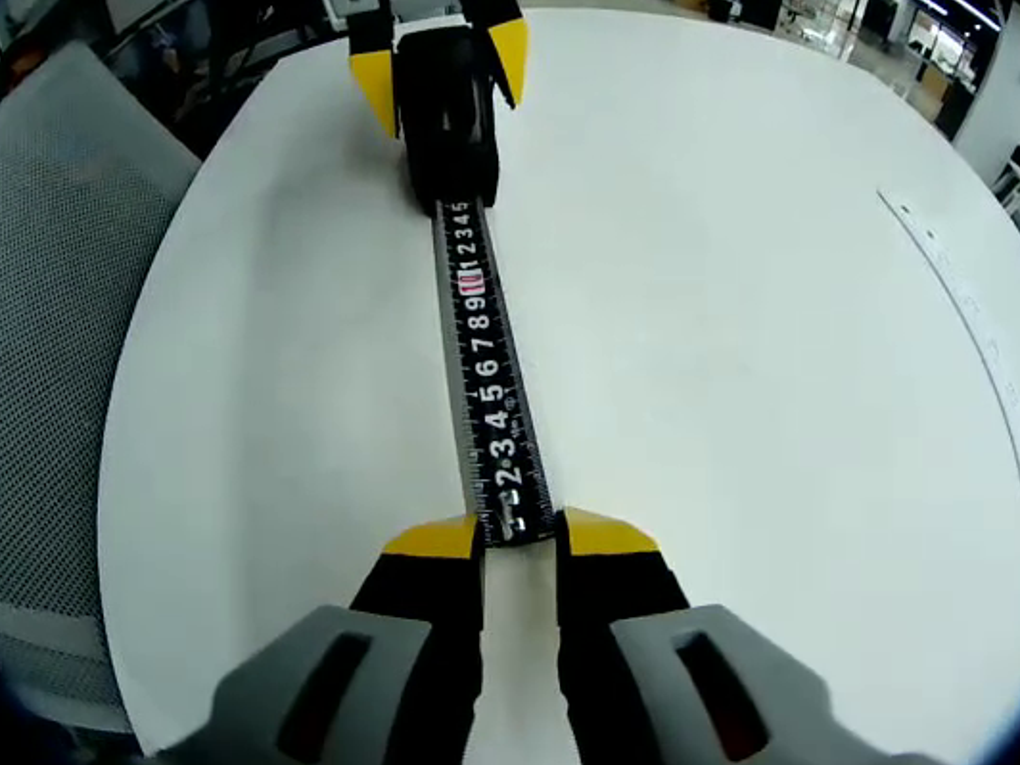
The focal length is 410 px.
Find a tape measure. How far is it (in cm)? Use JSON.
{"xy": [495, 434], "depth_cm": 12.9}
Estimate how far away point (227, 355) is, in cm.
16.3
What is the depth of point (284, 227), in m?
0.208
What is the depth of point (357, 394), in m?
0.153
